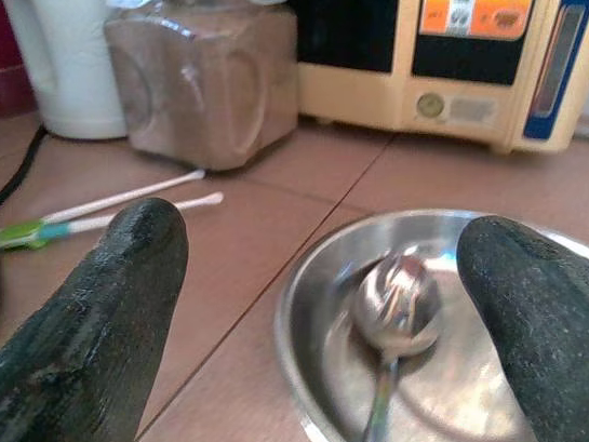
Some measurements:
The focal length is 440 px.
Along the viewing direction, how far away is the metal spoon located at (393, 305)?
Answer: 19.8 centimeters
Along the viewing direction, how far away is the surface at (29, 252)?
Answer: 25.7 centimeters
Along the viewing direction, how far away is the surface at (269, 152)?
Answer: 36.0 centimeters
Along the viewing direction, how far away is the surface at (541, 313)?
Answer: 7.0 centimeters
Along the viewing direction, how far away is the surface at (521, 204)?
Answer: 29.5 centimeters
Along the viewing direction, how far away is the surface at (290, 66)?
Answer: 33.5 centimeters
Can you tell if the surface at (160, 124) is closer to the camera than the surface at (173, 213)?
Answer: nope
The metal spoon located at (393, 305) from the surface at (173, 213), distance?
Answer: 13.1 centimeters
